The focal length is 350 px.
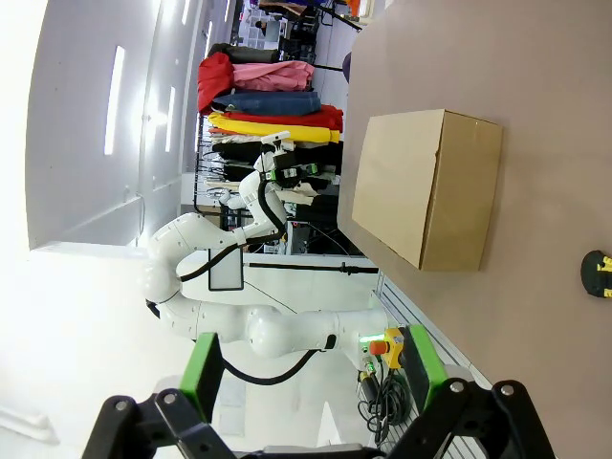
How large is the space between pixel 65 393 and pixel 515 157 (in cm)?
230.5

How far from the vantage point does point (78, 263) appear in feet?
4.989

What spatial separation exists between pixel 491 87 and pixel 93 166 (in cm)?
324.6

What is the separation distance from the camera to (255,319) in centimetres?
86.8

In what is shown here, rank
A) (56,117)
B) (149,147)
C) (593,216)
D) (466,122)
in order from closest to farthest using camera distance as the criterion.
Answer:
(593,216) → (466,122) → (56,117) → (149,147)

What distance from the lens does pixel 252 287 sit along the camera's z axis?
1.219 metres

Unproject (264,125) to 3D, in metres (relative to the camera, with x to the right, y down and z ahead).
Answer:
(-0.240, -0.621, 1.871)

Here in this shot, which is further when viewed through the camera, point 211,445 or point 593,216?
point 593,216

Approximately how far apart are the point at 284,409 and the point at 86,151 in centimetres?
262.0

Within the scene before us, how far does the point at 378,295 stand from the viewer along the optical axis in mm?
1031

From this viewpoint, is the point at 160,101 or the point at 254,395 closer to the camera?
the point at 254,395

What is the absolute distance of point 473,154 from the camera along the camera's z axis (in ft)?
1.140

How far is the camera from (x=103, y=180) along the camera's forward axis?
297.8 cm

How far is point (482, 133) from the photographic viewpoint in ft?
1.120

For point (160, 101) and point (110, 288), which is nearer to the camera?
point (110, 288)

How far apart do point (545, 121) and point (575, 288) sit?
6.45 inches

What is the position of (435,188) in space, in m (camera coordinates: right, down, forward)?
(0.138, -0.051, 0.355)

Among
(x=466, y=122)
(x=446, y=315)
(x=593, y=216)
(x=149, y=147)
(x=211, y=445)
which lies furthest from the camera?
(x=149, y=147)

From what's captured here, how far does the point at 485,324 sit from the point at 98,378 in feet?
6.448

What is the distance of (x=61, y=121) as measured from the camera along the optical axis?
6.757ft

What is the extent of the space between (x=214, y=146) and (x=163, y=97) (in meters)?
3.317

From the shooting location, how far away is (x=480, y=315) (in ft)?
1.249

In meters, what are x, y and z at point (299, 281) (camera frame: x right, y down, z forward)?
(-0.027, 0.164, 1.253)
